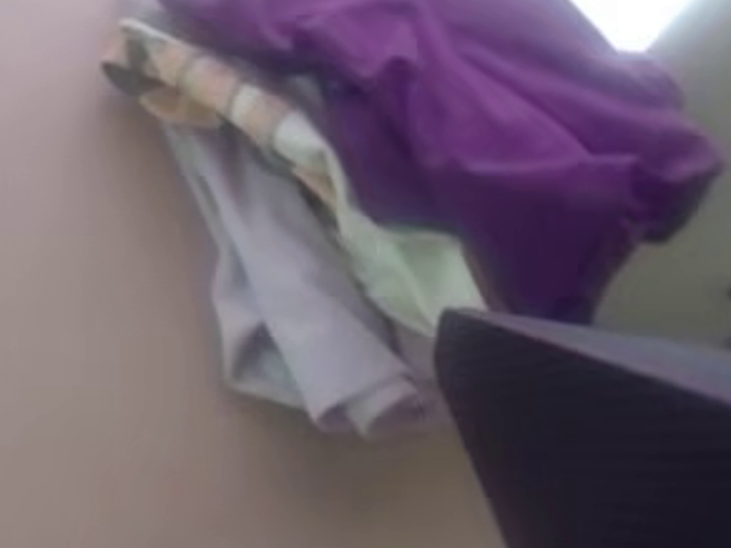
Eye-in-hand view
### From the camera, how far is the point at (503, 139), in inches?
13.8 inches

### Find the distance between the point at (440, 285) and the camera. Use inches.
15.3 inches

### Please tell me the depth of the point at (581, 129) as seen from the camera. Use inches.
14.8 inches

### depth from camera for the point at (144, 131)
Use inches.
17.9 inches

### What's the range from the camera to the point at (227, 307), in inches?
15.9 inches

